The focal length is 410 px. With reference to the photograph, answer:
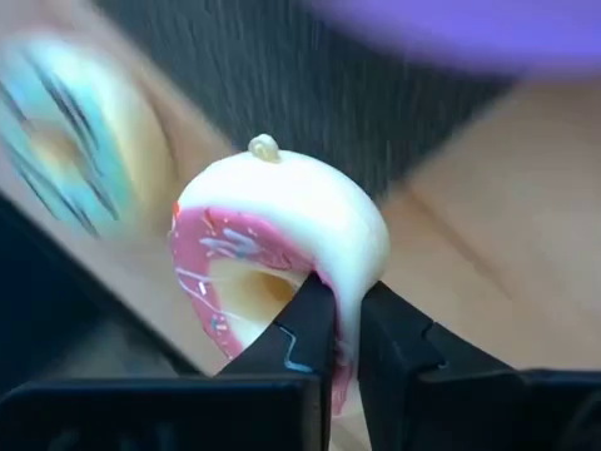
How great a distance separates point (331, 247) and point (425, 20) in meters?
0.085

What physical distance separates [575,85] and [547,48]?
0.047 ft

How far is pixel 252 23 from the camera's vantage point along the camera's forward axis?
15.7 cm

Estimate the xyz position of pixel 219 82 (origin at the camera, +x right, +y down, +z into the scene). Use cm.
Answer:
(-3.4, -6.1, 17.3)

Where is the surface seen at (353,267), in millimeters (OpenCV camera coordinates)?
(12, 9, 89)

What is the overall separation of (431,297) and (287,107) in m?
0.100

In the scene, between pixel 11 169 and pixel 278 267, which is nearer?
pixel 278 267

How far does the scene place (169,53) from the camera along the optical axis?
176mm

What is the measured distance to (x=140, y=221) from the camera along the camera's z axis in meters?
0.226

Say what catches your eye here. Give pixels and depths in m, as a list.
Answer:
- pink donut [286, 238]: 0.094 m

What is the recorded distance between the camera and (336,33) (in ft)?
0.470

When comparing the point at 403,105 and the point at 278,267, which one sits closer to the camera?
the point at 278,267

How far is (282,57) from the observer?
0.515 ft

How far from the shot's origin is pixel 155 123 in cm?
19.7

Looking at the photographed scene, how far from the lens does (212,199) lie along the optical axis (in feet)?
0.335

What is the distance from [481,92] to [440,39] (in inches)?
0.85

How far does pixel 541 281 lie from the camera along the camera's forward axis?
14.9 cm

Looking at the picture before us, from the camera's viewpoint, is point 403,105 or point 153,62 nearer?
point 403,105
